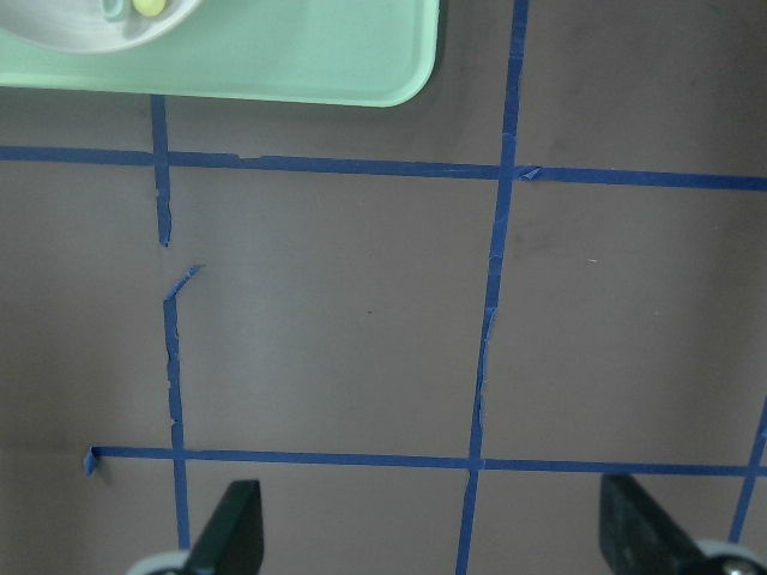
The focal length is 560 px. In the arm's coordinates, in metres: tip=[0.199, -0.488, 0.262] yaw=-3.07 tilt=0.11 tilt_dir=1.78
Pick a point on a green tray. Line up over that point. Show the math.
Green tray: at (352, 53)
Spot straight below the gripper: (398, 289)
Error right in the image ≈ -0.027 m
Error up in the image ≈ 0.166 m
Image right, in the arm's axes = (cos(yaw), sin(yaw)) = (cos(-3.07), sin(-3.07)) = (-0.997, -0.072)
Image up, in the arm's axes = (-sin(yaw), cos(yaw)) = (0.072, -0.997)
Move = error right × image right + error up × image up = -0.027 × (-0.997, -0.072) + 0.166 × (0.072, -0.997) = (0.039, -0.164) m
New position = tip + move = (0.199, -0.488) + (0.039, -0.164) = (0.238, -0.652) m
Distance to move = √(0.039² + (-0.164)²) = 0.169 m
Lined up before moving (within 0.02 m)? 0.169 ≥ 0.02, so no
